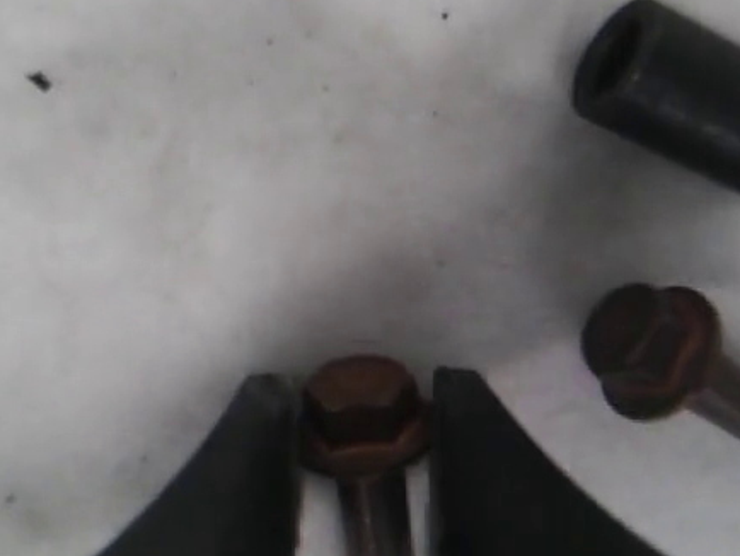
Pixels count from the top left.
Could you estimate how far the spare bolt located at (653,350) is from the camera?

The camera is 13.6 centimetres from the spare bolt located at (653,350).

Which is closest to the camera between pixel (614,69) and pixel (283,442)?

Pretty sure it's pixel (283,442).

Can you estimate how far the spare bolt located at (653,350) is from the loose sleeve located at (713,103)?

Approximately 3.9 centimetres.

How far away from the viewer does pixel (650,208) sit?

That's 14.6 centimetres.

